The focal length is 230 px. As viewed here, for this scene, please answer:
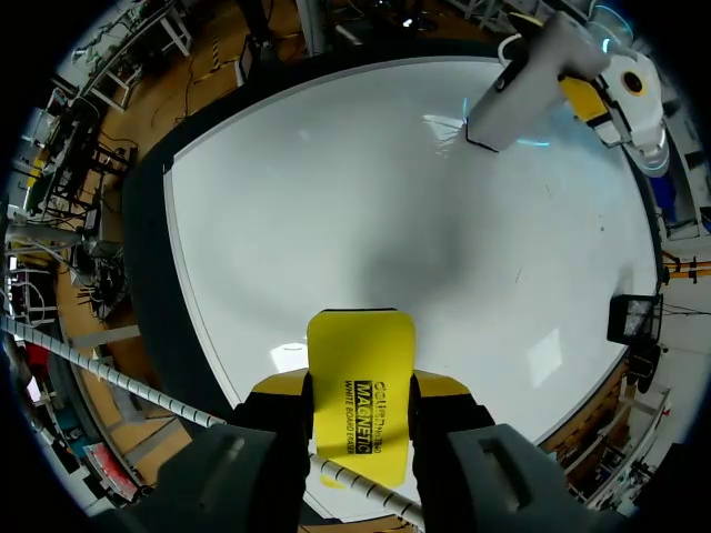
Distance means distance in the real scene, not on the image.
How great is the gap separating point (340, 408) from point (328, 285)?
0.13 meters

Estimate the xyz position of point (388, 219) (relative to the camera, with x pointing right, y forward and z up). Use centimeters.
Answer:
(2.5, 21.2, 4.8)

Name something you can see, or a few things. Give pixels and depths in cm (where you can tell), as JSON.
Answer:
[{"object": "probe", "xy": [513, 91]}, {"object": "eraser", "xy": [358, 368], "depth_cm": 9.3}]

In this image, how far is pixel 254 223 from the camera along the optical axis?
21.2 cm

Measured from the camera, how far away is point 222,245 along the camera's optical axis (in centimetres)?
21.2

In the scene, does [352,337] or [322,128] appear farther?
[322,128]

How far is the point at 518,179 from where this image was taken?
212mm

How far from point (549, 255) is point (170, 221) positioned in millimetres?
459

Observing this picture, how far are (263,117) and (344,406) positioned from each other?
0.29 meters

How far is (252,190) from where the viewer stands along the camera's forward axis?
214 mm

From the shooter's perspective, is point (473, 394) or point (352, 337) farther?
point (473, 394)

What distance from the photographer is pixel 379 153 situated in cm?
21.4

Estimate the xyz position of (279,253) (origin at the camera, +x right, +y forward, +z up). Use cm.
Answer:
(-7.7, 21.1, 1.7)

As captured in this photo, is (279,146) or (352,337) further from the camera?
(279,146)

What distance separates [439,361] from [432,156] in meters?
0.21

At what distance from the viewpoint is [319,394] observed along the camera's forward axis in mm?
92

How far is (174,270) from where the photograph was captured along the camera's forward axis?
212 mm

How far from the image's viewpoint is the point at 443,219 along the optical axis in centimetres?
21.1
